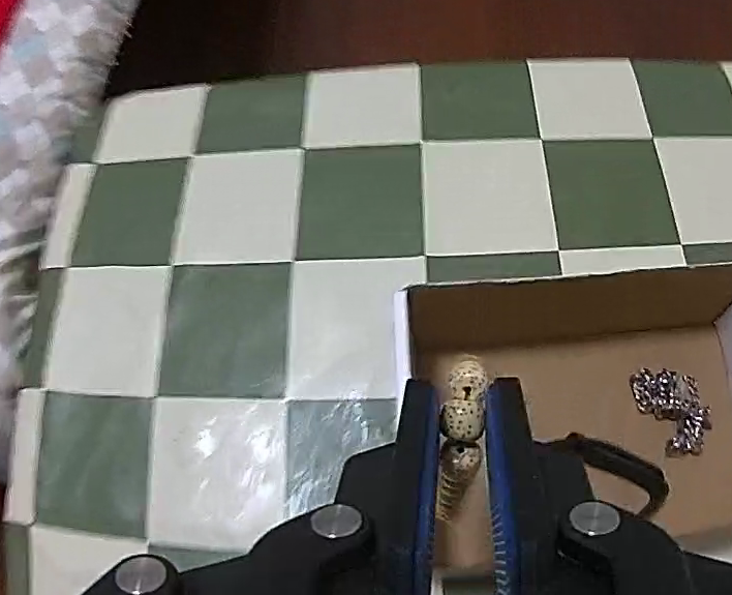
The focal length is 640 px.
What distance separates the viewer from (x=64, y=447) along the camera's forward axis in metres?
0.326

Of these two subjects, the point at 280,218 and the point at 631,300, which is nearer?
the point at 631,300

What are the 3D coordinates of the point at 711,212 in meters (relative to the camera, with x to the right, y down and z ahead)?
(0.210, -0.049, 0.343)

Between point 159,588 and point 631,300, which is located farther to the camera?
point 631,300

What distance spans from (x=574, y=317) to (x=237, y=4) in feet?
3.385

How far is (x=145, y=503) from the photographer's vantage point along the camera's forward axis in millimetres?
310

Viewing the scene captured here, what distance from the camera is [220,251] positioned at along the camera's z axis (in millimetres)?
367

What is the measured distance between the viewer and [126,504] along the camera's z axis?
31.1 cm

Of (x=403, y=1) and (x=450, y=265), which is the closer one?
(x=450, y=265)

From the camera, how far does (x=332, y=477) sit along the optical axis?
30.8cm

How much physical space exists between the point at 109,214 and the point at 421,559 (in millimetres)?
365

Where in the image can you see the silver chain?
[676,409]

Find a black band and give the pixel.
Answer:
(611, 458)

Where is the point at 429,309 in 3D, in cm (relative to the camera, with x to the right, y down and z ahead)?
(2.9, 0.6, 28.7)

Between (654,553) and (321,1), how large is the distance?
1.164 metres

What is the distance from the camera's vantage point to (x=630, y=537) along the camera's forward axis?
0.070 meters

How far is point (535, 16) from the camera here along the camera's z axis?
1.016 meters

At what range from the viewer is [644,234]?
1.123 ft

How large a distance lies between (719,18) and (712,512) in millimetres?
1083
